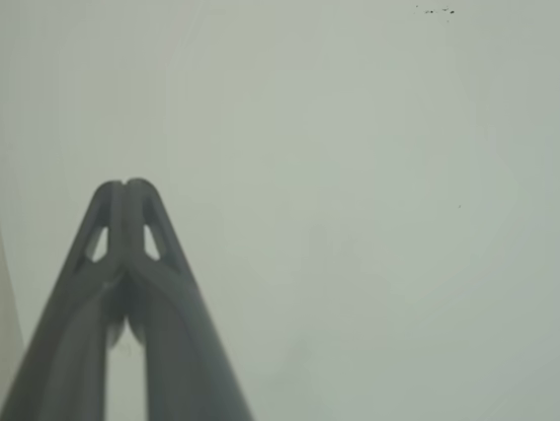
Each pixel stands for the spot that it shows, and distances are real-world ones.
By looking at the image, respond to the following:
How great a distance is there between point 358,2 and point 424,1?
0.071 metres

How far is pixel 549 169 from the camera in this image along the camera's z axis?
72.1cm

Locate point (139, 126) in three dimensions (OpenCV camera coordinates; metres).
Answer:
(-0.174, -0.106, 0.603)

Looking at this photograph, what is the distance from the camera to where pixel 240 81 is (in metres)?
0.593

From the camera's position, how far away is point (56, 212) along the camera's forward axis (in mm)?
652

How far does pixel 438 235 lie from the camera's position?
29.45 inches

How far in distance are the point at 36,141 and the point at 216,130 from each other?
0.242 metres

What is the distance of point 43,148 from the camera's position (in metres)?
0.613

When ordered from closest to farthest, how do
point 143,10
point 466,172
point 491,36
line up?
1. point 143,10
2. point 491,36
3. point 466,172

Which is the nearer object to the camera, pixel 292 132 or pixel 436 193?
pixel 292 132

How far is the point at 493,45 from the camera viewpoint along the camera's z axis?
2.041 ft

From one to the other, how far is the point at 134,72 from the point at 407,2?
0.318m

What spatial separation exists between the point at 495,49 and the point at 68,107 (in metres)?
0.510

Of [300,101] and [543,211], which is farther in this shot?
[543,211]

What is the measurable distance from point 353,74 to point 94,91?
314 mm

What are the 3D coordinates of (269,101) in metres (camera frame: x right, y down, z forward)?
(-0.012, -0.132, 0.612)

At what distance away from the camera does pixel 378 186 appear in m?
0.695

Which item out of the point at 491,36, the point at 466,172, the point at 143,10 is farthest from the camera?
the point at 466,172

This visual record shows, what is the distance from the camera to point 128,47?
0.553m

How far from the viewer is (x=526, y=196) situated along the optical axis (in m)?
0.737

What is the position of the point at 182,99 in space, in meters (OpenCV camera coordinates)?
(-0.116, -0.135, 0.591)

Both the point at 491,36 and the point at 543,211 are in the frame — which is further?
the point at 543,211

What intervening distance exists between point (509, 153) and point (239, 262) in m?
0.368
